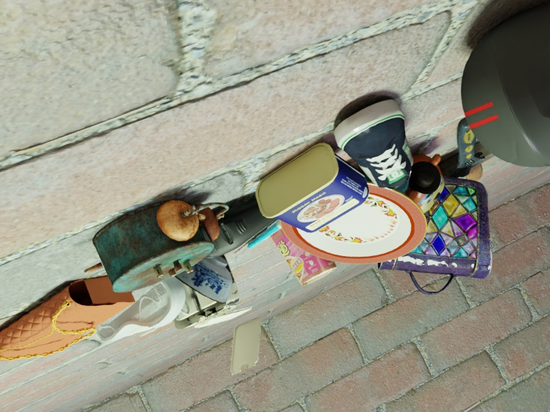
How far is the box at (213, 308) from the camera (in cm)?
100.9
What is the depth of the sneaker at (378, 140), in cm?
80.1
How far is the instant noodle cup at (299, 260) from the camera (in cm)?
112.8
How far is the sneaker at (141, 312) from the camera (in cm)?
95.7
